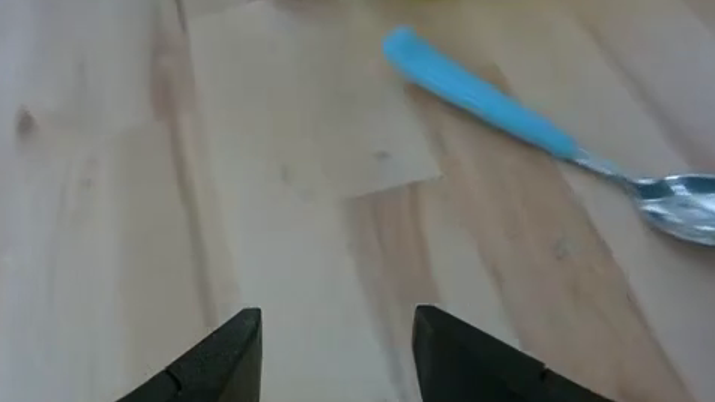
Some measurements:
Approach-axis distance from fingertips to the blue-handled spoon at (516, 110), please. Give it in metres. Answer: Approximately 0.10 metres.
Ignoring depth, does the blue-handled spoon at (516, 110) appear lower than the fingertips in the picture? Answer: No.
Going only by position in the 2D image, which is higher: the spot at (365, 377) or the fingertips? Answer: The fingertips.
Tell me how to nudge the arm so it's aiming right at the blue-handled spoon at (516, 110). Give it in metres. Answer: 0.08 metres to the right; 0.04 metres up.
